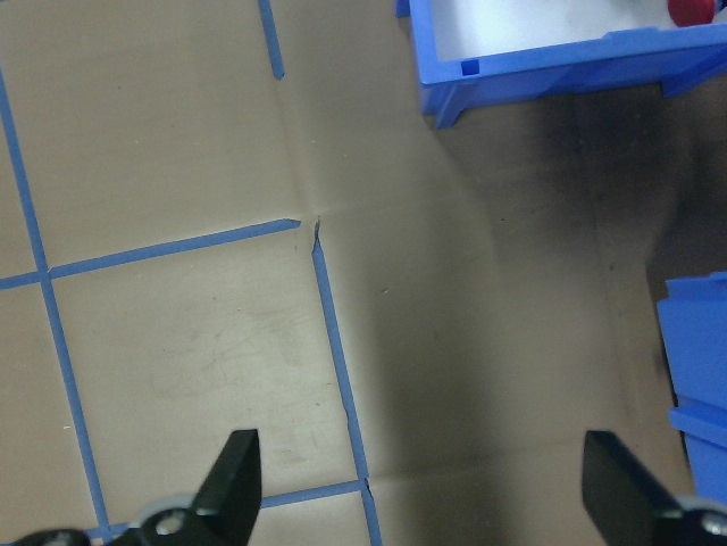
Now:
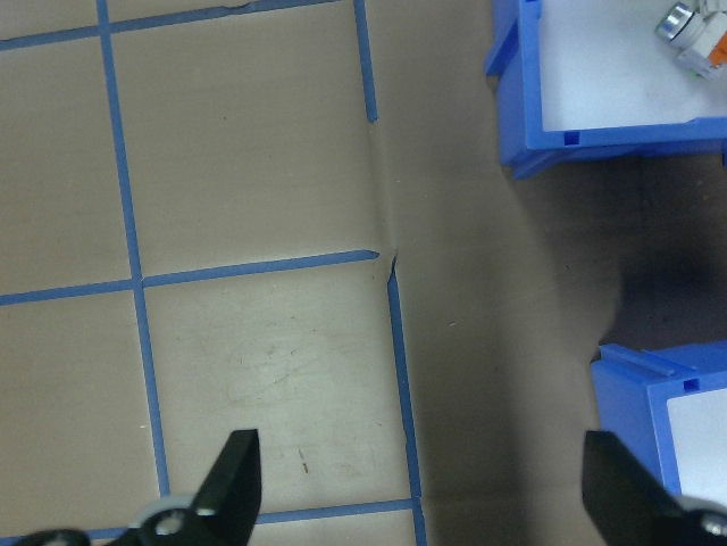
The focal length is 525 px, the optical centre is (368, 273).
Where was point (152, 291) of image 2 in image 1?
[61, 283]
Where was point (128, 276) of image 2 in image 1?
[33, 269]
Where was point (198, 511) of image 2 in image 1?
on the gripper
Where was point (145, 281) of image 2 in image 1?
[52, 272]
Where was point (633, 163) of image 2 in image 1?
[565, 100]
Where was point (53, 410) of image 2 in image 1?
out of view
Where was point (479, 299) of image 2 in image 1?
[412, 262]
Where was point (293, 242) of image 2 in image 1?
[207, 217]
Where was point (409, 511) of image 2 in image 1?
[357, 493]
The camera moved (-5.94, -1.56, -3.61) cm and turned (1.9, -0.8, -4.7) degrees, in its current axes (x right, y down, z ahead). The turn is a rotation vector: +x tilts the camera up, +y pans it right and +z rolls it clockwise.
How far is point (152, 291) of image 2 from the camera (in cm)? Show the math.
Same point in image 1: (61, 283)
Lens distortion: small
Without the rotation = (61, 283) rotated by (-1.9, 0.8, 4.7) degrees = (70, 276)
Parallax in x = 70 − 152 = -82 px
Pixels from centre = 70 − 368 = -298 px
Depth = (focal length × move right − pixels from centre × move ahead) / parallax = (525 × (-5.94) − (-298) × (-3.61)) / (-82) = (-3118.5 − 1075.78) / (-82) = -4194.28 / (-82) = 51.1 cm
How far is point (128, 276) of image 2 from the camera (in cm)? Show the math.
Same point in image 1: (33, 269)
Lens distortion: small
Without the rotation = (33, 269) rotated by (-1.9, 0.8, 4.7) degrees = (44, 259)
Parallax in x = 44 − 128 = -84 px
Pixels from centre = 44 − 368 = -324 px
Depth = (focal length × move right − pixels from centre × move ahead) / parallax = (525 × (-5.94) − (-324) × (-3.61)) / (-84) = (-3118.5 − 1169.64) / (-84) = -4288.14 / (-84) = 51.0 cm
